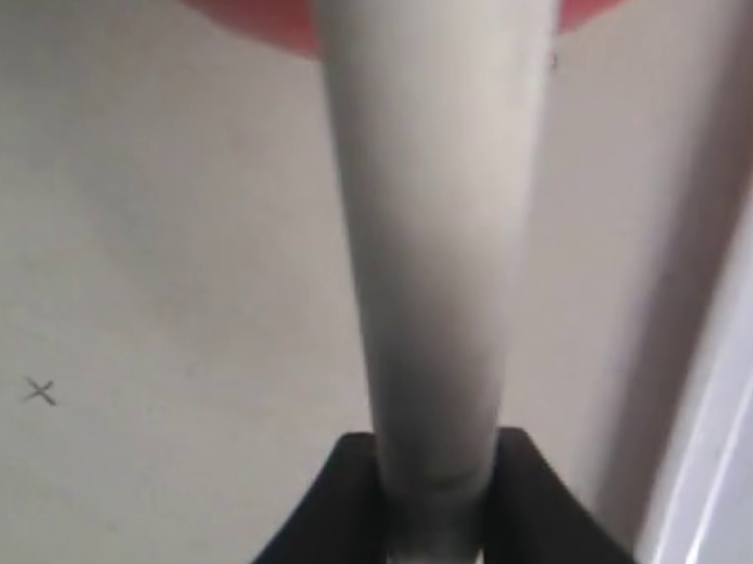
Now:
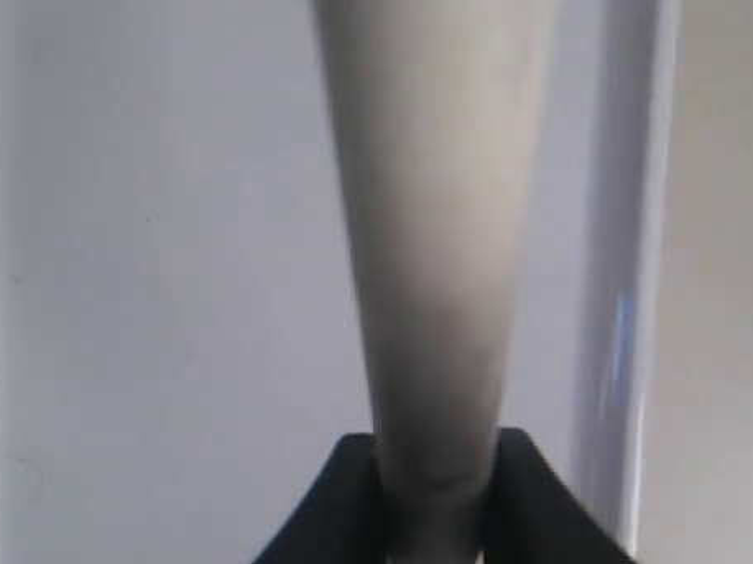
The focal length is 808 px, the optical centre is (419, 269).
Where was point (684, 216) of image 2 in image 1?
out of view
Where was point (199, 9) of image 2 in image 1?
out of view
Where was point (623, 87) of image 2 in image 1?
out of view
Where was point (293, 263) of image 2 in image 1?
out of view
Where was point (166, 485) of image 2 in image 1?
out of view
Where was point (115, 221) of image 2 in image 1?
out of view
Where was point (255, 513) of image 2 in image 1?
out of view
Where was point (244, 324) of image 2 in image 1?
out of view
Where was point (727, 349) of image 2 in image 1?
out of view
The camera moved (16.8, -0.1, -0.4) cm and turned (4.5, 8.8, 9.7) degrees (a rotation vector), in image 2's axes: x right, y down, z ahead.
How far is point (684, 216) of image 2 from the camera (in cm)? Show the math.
Match in image 1: out of view, so can't triangulate
Depth by eye ≈ 24.4 cm
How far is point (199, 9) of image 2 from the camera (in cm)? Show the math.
Match in image 1: out of view, so can't triangulate
Depth by eye ≈ 21.6 cm
